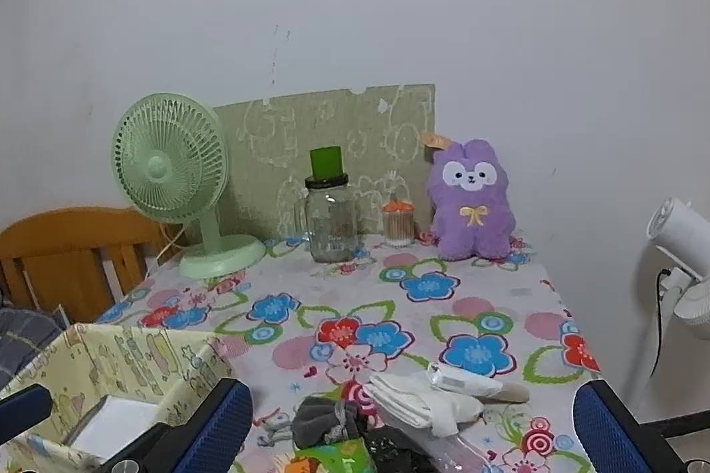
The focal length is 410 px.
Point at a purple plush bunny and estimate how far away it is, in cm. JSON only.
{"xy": [469, 181], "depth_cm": 65.6}
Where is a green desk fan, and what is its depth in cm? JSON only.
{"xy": [169, 154], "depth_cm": 51.8}
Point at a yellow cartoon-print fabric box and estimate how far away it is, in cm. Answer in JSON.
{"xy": [96, 361], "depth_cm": 32.5}
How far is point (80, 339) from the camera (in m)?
0.32
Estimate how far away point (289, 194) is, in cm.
78.0
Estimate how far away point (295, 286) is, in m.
0.60
